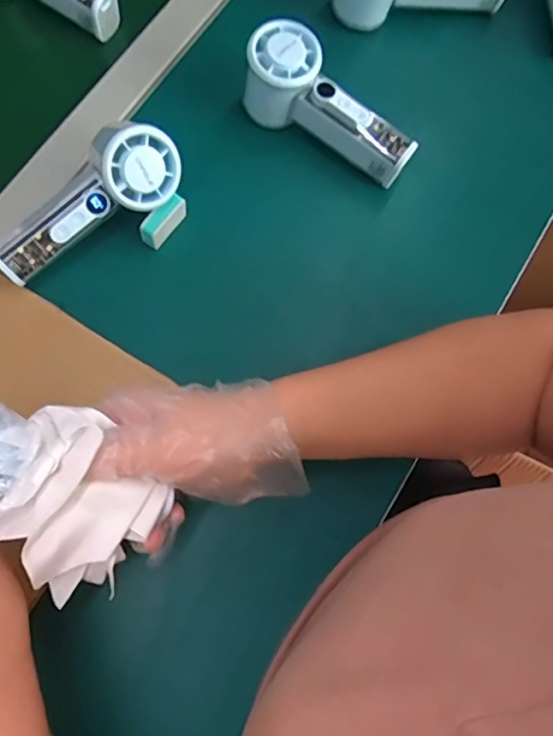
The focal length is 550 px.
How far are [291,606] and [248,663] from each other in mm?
49

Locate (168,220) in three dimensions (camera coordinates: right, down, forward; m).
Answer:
(-0.085, -0.113, 0.417)

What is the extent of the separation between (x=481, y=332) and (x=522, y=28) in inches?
13.65

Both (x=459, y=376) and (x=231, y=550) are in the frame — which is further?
(x=231, y=550)

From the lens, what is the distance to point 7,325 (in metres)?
0.383

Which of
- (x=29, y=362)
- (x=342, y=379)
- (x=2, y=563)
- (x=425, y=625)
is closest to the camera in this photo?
(x=425, y=625)

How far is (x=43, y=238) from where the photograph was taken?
1.268 feet

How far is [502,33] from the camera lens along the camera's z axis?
53.2 cm

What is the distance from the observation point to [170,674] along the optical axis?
0.363 m

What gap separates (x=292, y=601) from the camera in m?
0.397

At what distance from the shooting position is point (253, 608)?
0.392m

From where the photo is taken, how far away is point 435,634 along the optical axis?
9.33 inches

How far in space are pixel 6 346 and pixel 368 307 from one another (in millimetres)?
530

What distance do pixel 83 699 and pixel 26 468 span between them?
0.181 m

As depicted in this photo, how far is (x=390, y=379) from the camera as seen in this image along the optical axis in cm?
34.0

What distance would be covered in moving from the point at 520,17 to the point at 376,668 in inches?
22.30

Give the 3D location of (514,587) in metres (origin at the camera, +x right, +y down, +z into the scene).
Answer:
(0.096, 0.091, 0.229)

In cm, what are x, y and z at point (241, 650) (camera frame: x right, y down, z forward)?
(-2.6, 20.1, 38.2)

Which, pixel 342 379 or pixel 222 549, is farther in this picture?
pixel 222 549

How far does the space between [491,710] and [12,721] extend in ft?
0.719

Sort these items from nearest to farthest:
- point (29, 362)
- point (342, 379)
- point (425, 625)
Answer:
point (425, 625), point (342, 379), point (29, 362)

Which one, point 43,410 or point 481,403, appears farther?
point 481,403

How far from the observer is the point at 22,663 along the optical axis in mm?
266
